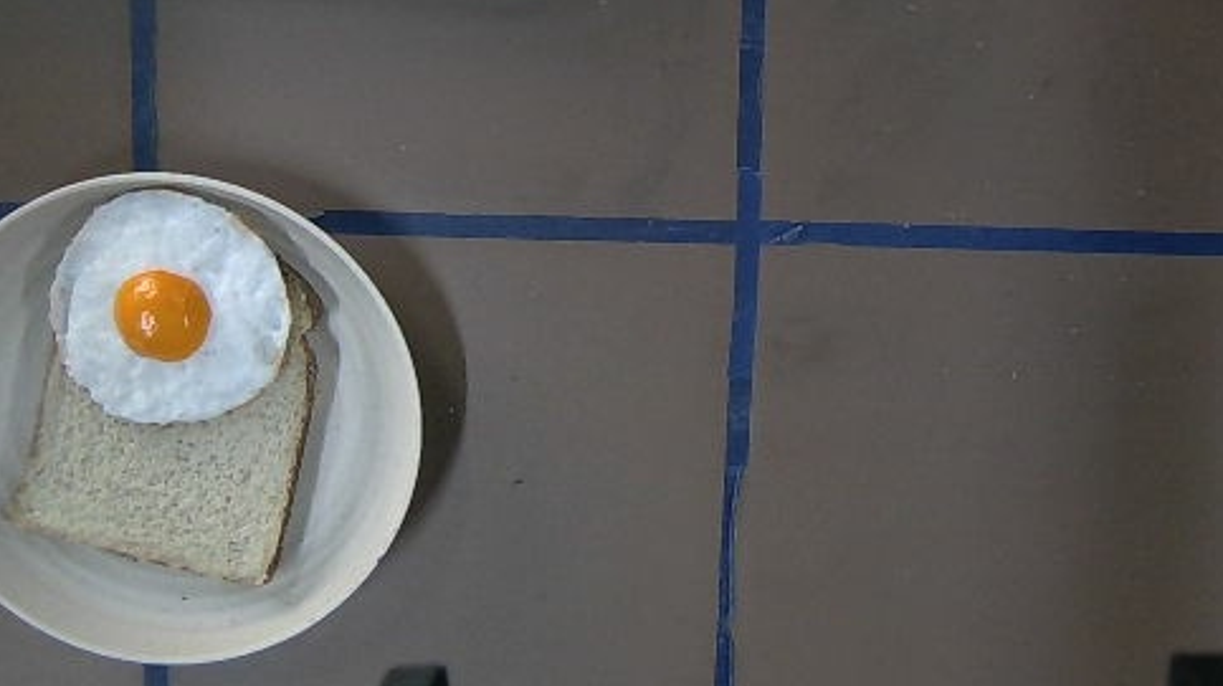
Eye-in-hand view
### How much distance lies between the bread at (193, 494) and the fried egg at (170, 317), point to point in cm? Answer in a sentence.
The distance from the bread at (193, 494) to the fried egg at (170, 317) is 7.7 cm.

### how wide the fried egg is in cm? Answer in a sentence.
The real-world width of the fried egg is close to 9.1 cm.

